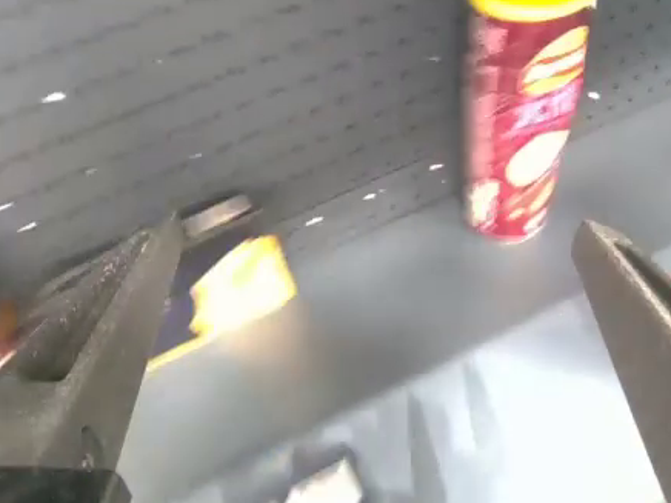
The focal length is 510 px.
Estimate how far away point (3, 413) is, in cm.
6.7
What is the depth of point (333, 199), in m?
0.425
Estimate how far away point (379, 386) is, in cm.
36.9
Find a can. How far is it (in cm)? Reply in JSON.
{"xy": [530, 20], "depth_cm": 29.3}
